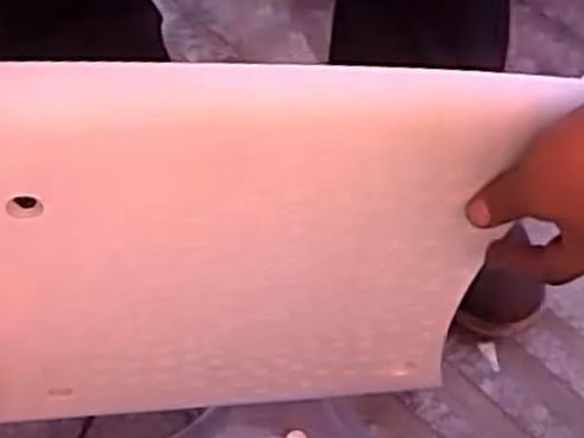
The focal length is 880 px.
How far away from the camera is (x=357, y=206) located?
502mm

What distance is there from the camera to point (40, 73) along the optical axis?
1.440 feet

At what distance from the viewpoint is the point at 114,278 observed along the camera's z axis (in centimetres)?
51.3

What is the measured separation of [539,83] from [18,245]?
283 mm

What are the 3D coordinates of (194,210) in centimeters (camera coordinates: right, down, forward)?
(-5.5, -0.4, 48.3)

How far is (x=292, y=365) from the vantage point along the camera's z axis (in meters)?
0.645

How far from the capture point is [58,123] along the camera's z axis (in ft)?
1.462

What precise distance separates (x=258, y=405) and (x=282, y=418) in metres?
0.024

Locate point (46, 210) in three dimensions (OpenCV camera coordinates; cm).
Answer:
(-13.0, -0.4, 45.8)

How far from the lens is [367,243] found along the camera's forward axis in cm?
53.1

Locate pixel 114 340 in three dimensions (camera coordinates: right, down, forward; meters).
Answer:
(-0.119, 0.081, 0.573)

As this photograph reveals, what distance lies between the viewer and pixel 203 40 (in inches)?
38.27

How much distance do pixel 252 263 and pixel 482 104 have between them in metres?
0.166

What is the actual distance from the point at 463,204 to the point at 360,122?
0.088m

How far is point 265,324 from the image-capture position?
595 millimetres

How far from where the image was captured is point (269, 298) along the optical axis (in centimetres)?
56.8
